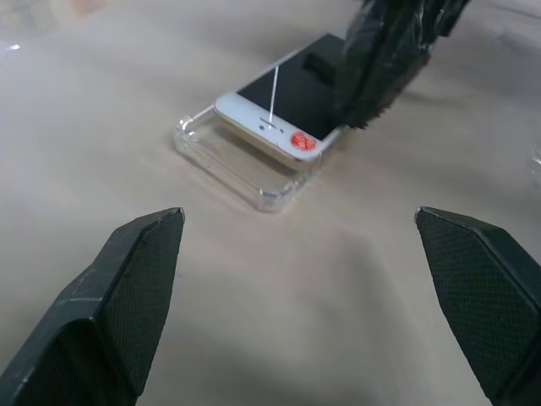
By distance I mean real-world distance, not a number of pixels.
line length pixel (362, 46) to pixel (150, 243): 0.112 m
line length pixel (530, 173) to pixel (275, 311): 0.151 m
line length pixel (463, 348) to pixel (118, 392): 0.075 m
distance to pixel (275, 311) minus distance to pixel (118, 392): 0.049 m
